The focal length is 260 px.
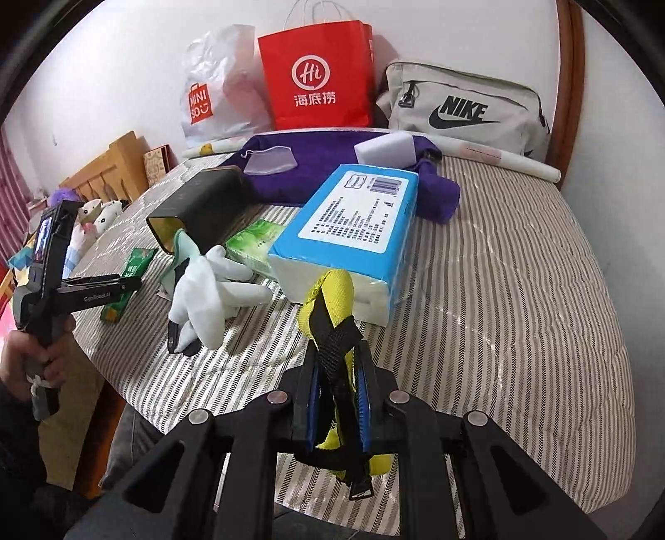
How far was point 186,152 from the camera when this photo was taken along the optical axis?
21.30 inches

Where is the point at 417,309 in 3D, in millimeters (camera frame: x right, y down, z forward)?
(66, 22, 205)

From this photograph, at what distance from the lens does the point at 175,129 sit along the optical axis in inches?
26.54

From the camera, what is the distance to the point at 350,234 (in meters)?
0.179

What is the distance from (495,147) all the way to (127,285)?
0.627m

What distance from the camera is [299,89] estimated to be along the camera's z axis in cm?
43.9

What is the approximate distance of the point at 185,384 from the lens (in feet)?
0.573

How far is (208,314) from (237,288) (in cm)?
3.1

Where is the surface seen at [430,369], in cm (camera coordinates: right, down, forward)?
(6.8, 6.3, 17.2)

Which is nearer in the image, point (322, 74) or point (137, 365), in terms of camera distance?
point (137, 365)

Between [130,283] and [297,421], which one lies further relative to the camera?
[130,283]

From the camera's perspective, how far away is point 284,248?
0.582 feet

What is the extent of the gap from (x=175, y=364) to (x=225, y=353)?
54 millimetres

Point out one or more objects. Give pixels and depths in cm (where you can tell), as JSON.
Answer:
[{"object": "yellow strap pouch", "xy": [328, 291]}, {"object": "blue tissue pack", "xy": [353, 224], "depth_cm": 18.7}]

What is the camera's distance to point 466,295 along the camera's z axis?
0.686ft

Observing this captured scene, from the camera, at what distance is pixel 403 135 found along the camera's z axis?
0.995 feet

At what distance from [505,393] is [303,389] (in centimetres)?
16.1

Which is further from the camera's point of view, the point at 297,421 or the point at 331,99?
the point at 331,99
